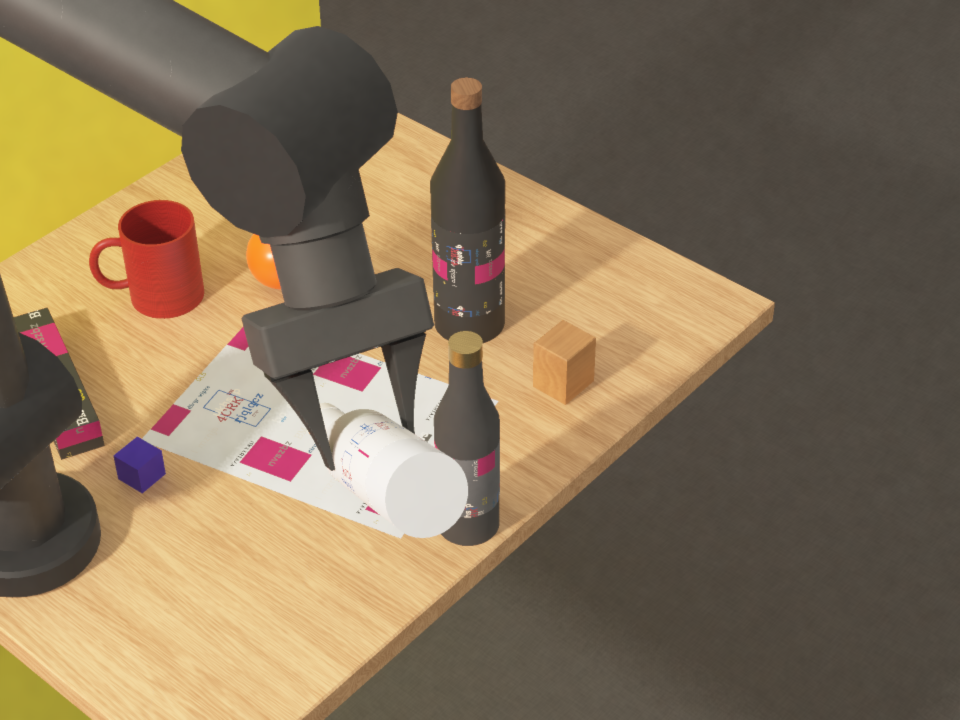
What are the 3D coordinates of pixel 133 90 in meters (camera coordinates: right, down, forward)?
(-0.236, -0.183, 1.217)

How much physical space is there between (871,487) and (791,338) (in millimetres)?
379

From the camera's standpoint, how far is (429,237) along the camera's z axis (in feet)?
6.669

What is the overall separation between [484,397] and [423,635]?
47.29 inches

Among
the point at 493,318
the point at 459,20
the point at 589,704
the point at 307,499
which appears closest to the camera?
the point at 307,499

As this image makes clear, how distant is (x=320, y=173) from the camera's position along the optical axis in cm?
119.7

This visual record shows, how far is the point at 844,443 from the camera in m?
3.020

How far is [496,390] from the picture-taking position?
1.845m

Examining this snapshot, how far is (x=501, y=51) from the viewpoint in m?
3.921

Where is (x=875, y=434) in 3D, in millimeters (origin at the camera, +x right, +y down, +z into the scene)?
(671, 126, 3036)

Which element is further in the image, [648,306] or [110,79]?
[648,306]

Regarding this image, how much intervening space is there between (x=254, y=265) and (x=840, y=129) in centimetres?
205.6

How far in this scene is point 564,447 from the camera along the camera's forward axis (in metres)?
1.783

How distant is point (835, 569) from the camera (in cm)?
281.4

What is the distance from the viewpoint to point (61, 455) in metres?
1.770

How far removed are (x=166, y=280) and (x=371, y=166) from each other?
0.345 m

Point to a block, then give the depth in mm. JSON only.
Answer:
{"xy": [139, 464], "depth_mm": 1723}
